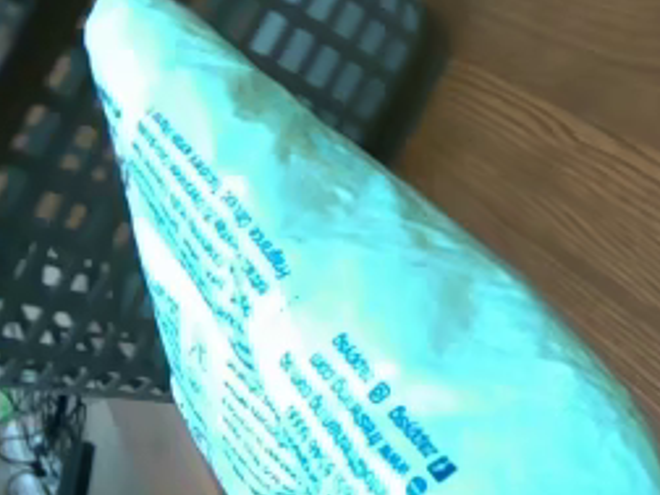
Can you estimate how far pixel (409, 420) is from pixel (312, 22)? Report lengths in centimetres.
48.0 cm

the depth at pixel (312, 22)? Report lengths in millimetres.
531 mm

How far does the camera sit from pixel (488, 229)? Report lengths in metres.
0.525 m

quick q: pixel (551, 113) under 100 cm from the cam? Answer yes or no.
yes

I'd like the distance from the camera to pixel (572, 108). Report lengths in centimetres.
50.3 cm

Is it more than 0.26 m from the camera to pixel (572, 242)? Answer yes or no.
yes

